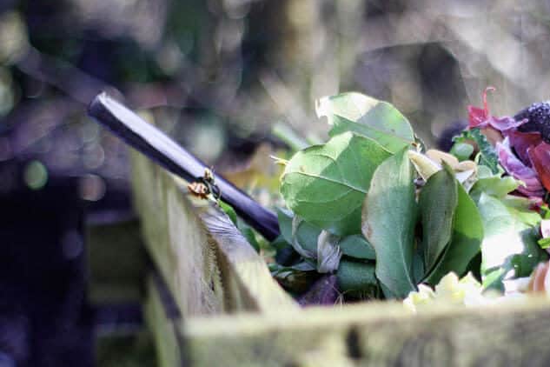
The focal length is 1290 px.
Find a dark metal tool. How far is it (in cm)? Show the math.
Position in the image: (177, 160)
Opposite edges: (92, 101), (278, 230)
Size in pixels = √((278 − 92)² + (230 − 101)²) = 226 px
Actual size ≈ 21.7 cm
Distance = focal length × actual size ÷ size in pixels = 1290 × 21.7 ÷ 226 = 123.9 cm
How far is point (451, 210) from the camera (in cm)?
108.1
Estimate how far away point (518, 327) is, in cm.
86.2
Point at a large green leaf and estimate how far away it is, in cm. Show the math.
Position in the image: (393, 224)
Opposite edges: (391, 156), (393, 297)
Size in pixels = √((393 − 391)² + (297 − 156)²) = 141 px
Actual size ≈ 12.0 cm
Distance = focal length × actual size ÷ size in pixels = 1290 × 12.0 ÷ 141 = 109.8 cm
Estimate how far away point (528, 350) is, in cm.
86.4
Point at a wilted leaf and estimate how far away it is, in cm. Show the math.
Position in the image: (332, 182)
Opposite edges: (301, 217), (369, 139)
Size in pixels = √((369 − 301)² + (217 − 139)²) = 103 px
Actual size ≈ 9.0 cm
Distance = focal length × actual size ÷ size in pixels = 1290 × 9.0 ÷ 103 = 112.7 cm
